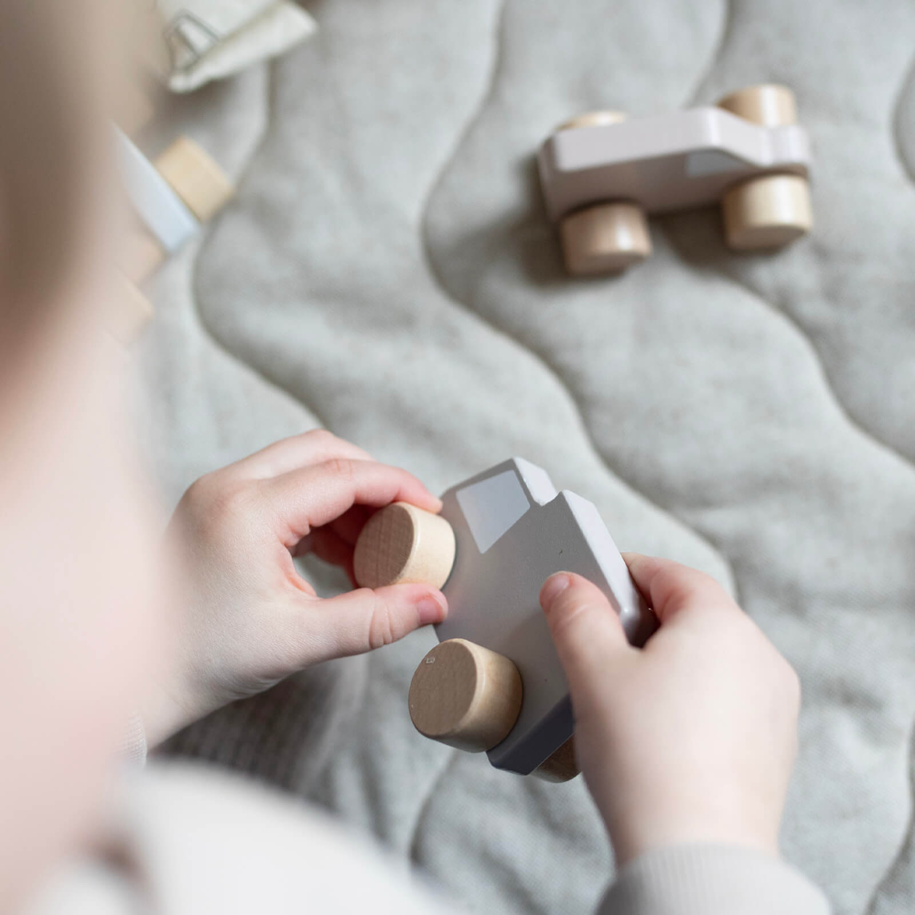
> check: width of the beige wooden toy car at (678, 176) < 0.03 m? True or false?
false
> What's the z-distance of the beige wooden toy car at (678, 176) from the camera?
The beige wooden toy car at (678, 176) sits 0.399 m from the camera.
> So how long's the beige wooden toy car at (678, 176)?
The estimate for the length of the beige wooden toy car at (678, 176) is 0.087 m.
